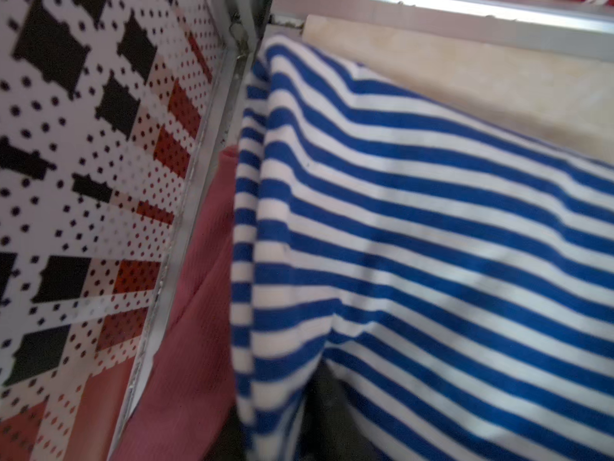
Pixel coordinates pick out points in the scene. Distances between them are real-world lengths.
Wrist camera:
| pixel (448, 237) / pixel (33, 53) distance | 0.154 m |
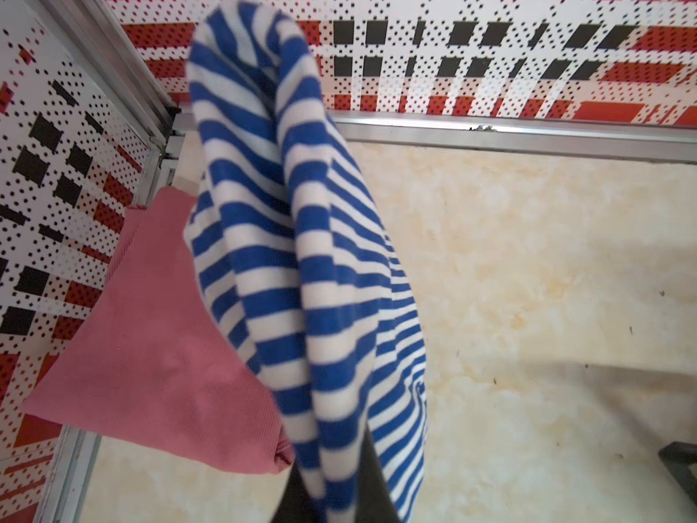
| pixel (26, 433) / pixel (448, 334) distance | 0.362 m |
